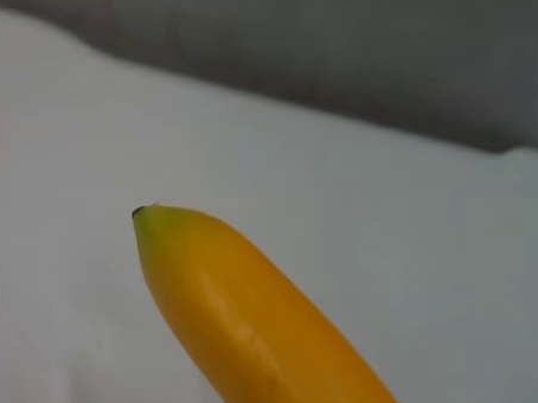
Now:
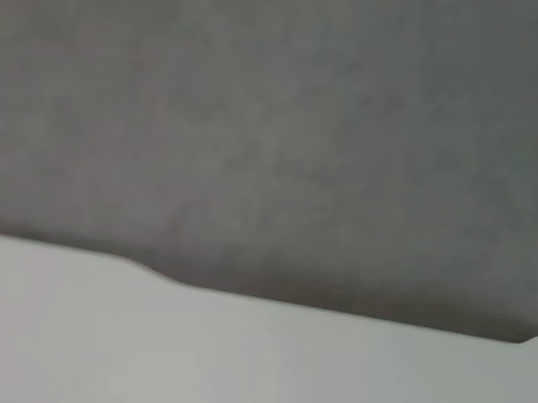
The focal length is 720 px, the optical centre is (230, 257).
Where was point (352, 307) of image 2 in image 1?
[333, 97]
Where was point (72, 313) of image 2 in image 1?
out of view
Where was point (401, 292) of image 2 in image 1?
[390, 80]
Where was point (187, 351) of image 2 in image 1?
[124, 124]
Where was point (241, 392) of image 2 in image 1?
[184, 173]
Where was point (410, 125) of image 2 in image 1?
out of view
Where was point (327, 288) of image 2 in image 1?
[305, 72]
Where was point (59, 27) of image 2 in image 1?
out of view
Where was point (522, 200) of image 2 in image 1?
out of view
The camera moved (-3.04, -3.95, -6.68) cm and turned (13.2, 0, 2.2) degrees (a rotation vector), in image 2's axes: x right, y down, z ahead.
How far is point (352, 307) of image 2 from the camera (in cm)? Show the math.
In image 1: (333, 97)
Lens distortion: small
Without the rotation = (333, 97) rotated by (-13.2, 0, -2.2) degrees = (328, 262)
Parallax in y = 262 − 307 = -45 px
Pixels from centre = 262 − 257 = 5 px
Depth = (focal length × move down − pixels from centre × move ahead) ÷ parallax = (720 × (-3.95) − 5 × (-6.68)) ÷ (-45) = (-2844 − (-33.4)) ÷ (-45) = -2810.6 ÷ (-45) = 62.5 cm
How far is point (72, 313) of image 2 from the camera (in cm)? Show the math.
In image 1: out of view, so can't triangulate
Depth by eye ≈ 45.7 cm
